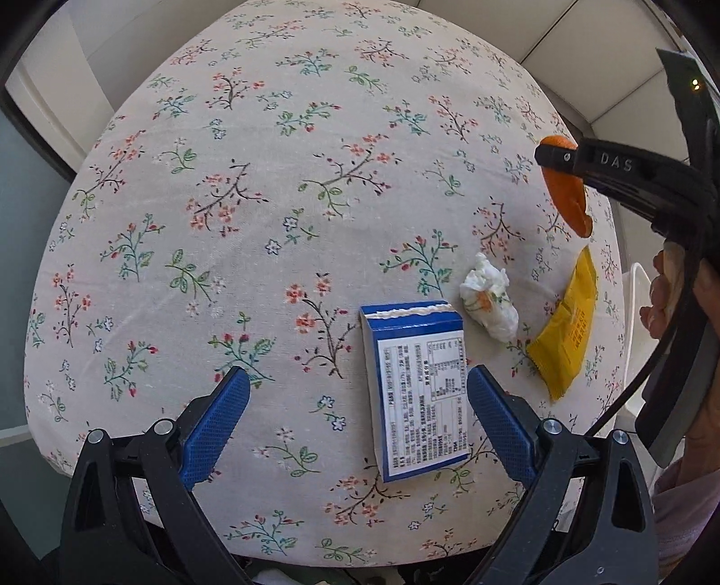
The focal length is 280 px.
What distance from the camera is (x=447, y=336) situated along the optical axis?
0.153 meters

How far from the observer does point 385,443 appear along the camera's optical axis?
0.442ft

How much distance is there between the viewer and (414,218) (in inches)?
7.19

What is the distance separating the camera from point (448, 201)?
191mm

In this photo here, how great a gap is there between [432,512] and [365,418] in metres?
0.098

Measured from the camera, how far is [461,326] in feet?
0.513

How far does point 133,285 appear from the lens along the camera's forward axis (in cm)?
13.6

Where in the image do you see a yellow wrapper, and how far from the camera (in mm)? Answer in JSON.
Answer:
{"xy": [567, 329], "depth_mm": 179}

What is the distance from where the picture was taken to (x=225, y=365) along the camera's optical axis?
0.142 meters

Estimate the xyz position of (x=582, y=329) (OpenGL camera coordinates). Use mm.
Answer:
(205, -32, -193)

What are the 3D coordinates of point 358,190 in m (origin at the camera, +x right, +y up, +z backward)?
(-0.001, 0.069, -0.177)

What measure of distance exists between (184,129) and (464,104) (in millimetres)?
258

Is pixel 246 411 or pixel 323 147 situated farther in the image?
pixel 323 147

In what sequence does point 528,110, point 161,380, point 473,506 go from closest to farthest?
point 161,380
point 473,506
point 528,110

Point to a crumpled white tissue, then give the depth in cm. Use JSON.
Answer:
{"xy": [491, 302], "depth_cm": 15.6}

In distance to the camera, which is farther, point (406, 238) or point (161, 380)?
point (406, 238)

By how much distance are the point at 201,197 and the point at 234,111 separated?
3.17 inches

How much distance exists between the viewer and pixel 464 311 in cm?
17.9

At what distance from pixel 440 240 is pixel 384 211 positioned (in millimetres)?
44
